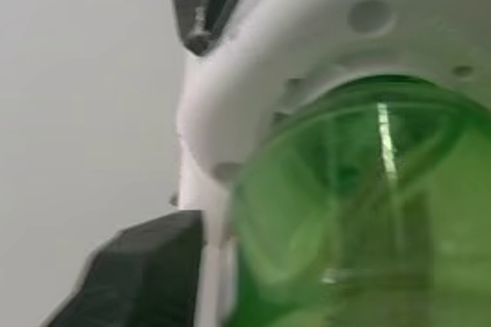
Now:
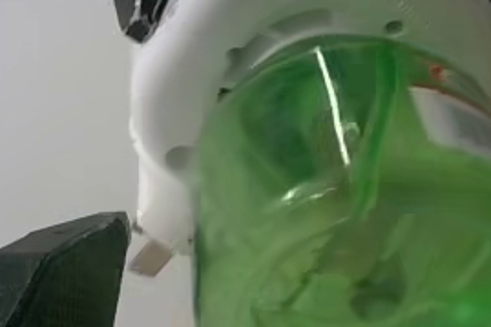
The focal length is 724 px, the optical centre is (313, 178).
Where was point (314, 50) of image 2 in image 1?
moved
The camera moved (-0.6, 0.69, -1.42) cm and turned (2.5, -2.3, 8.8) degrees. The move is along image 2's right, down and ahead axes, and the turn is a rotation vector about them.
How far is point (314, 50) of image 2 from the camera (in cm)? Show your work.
Match in image 1: it moved, so can't triangulate
Depth by eye: about 9.3 cm
